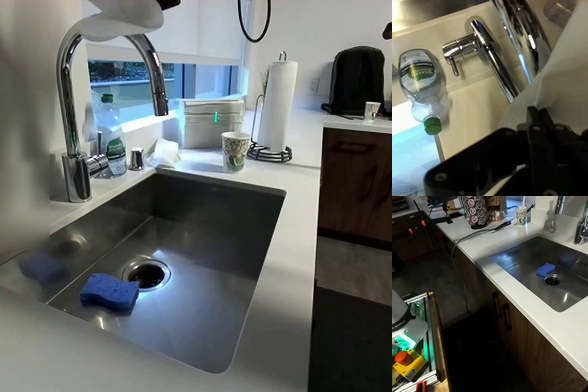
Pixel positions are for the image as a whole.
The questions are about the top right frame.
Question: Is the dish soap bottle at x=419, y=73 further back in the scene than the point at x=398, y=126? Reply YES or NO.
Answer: NO

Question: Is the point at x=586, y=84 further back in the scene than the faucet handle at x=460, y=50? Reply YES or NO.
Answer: NO

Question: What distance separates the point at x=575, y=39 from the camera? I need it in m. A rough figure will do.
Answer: 0.15 m

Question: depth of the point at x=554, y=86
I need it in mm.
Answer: 165 mm

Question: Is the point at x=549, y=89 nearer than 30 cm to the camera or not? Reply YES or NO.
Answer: YES

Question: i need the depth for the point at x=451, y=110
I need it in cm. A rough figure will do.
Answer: 47 cm

